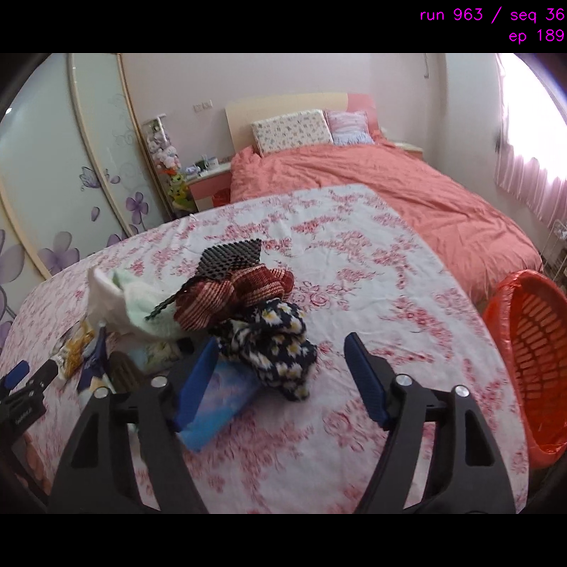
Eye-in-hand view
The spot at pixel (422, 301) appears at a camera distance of 0.17 m.
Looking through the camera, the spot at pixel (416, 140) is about 1.87 m away.
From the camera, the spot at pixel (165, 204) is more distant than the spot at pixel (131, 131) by 0.72 m.
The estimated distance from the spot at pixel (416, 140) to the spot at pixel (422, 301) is 2.91 m.
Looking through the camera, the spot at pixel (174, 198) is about 1.88 m away.
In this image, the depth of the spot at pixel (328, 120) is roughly 1.56 m.
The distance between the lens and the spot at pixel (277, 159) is 1.46 m.
